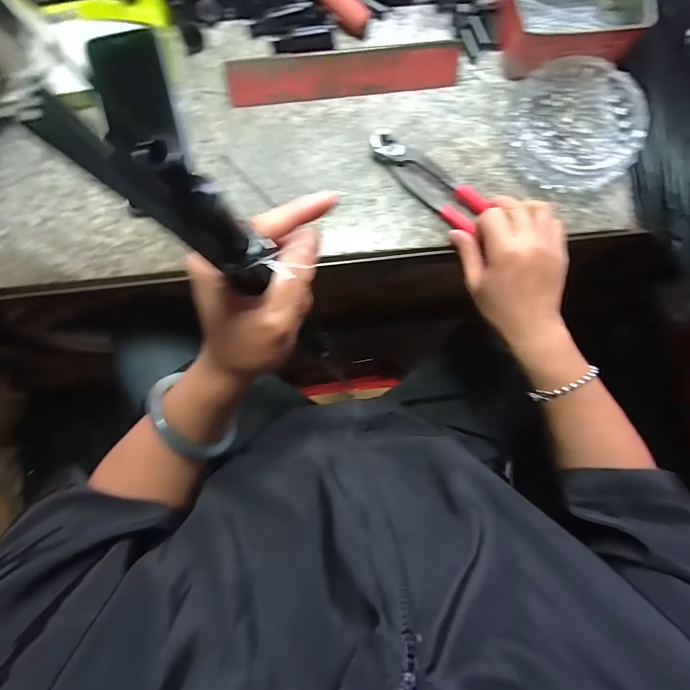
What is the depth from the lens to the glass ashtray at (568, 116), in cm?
34.7
